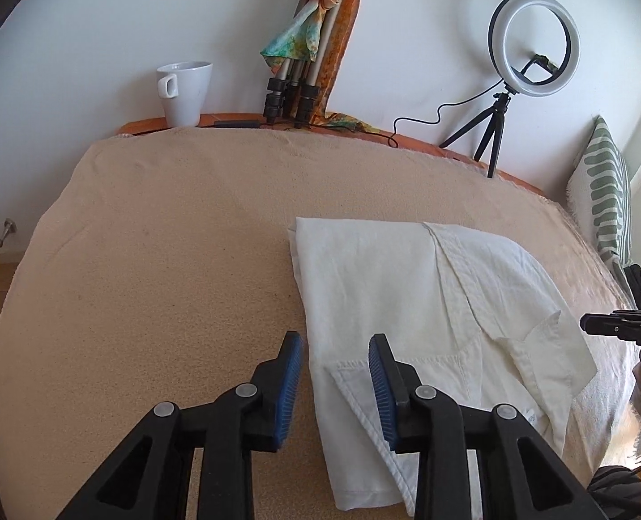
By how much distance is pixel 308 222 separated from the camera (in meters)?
0.201

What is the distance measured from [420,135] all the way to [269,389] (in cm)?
57.5

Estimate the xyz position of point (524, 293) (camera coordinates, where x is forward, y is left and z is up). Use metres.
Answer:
(0.203, -0.190, -0.031)

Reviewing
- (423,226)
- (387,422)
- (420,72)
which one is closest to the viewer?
(387,422)

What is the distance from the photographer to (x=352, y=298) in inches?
6.62

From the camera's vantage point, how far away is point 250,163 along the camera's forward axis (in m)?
0.279

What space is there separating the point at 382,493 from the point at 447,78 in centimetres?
60.3

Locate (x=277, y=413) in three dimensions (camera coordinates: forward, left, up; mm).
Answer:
(70, 13, -44)

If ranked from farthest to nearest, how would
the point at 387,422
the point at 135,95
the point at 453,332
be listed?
the point at 135,95
the point at 453,332
the point at 387,422

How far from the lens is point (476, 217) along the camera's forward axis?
0.325 m

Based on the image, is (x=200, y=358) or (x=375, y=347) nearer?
(x=375, y=347)

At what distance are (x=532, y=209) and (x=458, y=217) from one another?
31.9 centimetres

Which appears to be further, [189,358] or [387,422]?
[189,358]

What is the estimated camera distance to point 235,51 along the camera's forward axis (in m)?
0.312

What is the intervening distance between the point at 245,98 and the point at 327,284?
0.372 metres

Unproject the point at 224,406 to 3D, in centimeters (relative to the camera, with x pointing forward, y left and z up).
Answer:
(6.7, 2.8, -4.2)

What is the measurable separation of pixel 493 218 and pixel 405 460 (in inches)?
14.29

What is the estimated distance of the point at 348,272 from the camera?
7.10 inches

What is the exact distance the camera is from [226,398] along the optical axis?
0.071m

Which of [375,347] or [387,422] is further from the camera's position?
[375,347]

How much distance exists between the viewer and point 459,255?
214 millimetres

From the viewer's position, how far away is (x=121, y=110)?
31.6 cm

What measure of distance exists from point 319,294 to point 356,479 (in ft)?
0.353
